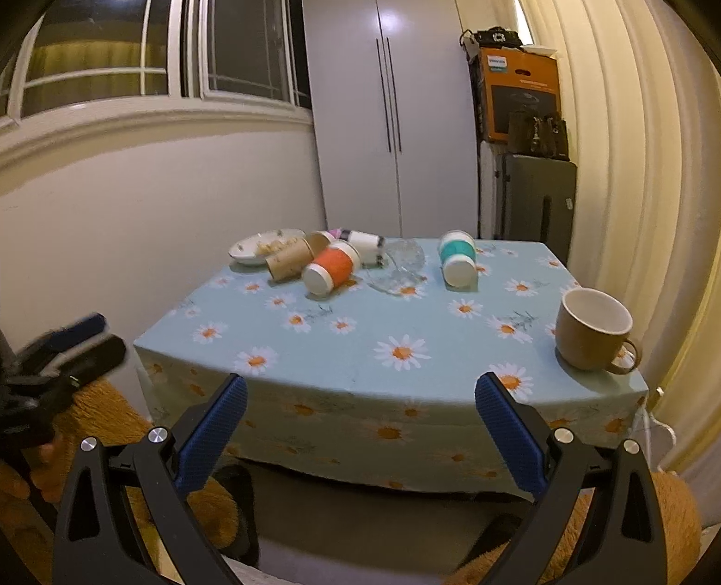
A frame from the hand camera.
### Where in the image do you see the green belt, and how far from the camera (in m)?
I'd need a view that shows the green belt, and this one doesn't.

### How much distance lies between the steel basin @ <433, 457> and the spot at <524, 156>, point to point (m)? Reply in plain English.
This image doesn't seem to have a steel basin in it.

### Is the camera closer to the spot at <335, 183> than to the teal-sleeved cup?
No.

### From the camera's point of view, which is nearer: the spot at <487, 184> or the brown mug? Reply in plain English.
Looks like the brown mug.

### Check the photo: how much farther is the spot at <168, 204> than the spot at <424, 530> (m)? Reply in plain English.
Roughly 0.290 m.

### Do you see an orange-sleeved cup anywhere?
Yes.

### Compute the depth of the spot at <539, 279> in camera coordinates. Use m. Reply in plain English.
That's 0.453 m.

